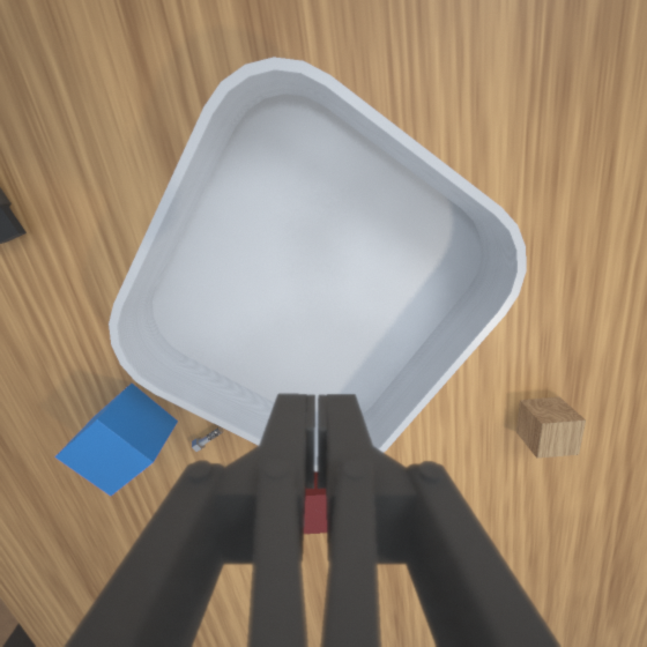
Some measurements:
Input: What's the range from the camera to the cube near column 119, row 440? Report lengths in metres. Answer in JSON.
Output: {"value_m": 0.237}
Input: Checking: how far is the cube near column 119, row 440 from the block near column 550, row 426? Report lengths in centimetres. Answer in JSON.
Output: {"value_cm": 29.7}
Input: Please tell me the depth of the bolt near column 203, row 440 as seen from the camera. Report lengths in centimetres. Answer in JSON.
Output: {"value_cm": 28.5}
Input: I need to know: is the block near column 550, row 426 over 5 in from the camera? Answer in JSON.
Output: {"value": true}
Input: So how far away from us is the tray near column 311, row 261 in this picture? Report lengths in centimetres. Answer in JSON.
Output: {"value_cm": 23.8}
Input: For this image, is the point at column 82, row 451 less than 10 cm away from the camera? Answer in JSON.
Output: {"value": false}
